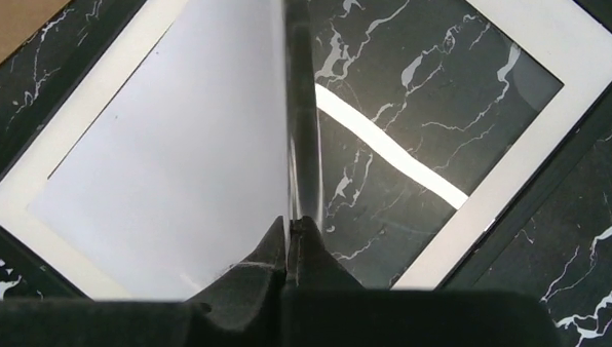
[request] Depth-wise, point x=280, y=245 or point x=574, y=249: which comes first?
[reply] Point x=280, y=245.
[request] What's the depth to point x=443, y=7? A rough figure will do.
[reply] Approx. 33 centimetres.
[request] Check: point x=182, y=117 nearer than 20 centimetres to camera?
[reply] Nope.
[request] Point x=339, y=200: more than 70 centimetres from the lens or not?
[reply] Nope.
